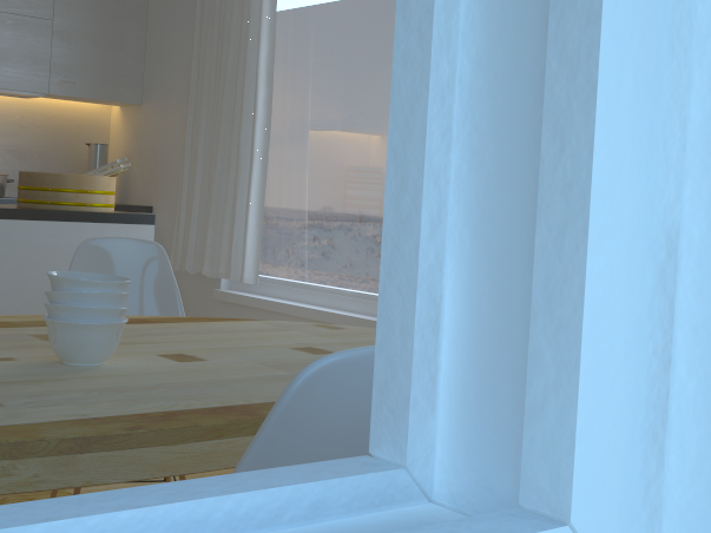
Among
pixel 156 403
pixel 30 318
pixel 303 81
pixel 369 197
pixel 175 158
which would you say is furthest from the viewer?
pixel 175 158

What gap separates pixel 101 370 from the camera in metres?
1.80

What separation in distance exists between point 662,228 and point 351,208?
464 centimetres

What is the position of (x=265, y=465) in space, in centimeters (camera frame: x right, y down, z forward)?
(-9, 20, 104)

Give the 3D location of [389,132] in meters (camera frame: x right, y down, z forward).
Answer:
(0.01, -0.03, 0.22)

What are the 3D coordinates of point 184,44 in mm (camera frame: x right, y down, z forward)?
(-963, -1253, 5780)

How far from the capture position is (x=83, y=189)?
388cm

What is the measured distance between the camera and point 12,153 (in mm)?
6032

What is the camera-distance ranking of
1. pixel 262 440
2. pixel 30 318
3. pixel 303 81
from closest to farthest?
pixel 262 440, pixel 30 318, pixel 303 81

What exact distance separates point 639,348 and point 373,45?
15.2ft

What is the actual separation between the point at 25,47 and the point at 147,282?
309 centimetres

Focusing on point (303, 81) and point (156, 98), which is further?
point (156, 98)

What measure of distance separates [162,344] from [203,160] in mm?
3436

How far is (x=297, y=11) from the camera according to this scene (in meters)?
5.15

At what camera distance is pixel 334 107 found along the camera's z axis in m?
4.93

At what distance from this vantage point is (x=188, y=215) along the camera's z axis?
18.3 feet

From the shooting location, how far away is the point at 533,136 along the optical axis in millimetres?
203

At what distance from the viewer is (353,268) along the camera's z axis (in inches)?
190

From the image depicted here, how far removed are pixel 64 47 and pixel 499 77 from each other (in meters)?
5.94

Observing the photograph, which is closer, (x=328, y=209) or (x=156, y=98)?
(x=328, y=209)

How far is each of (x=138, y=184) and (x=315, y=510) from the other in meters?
6.11

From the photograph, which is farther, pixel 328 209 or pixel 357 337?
pixel 328 209

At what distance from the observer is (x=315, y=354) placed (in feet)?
7.12
